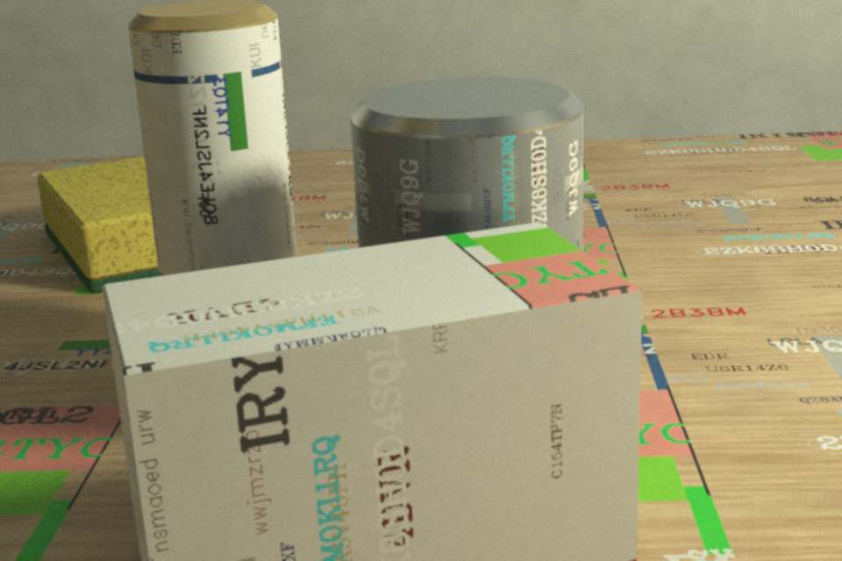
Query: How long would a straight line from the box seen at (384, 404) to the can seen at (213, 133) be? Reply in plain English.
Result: approx 17.1 cm
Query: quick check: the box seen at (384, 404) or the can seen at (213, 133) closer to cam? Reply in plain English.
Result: The closer one is the box.
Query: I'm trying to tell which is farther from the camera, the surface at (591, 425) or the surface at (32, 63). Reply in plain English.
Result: The surface at (32, 63).
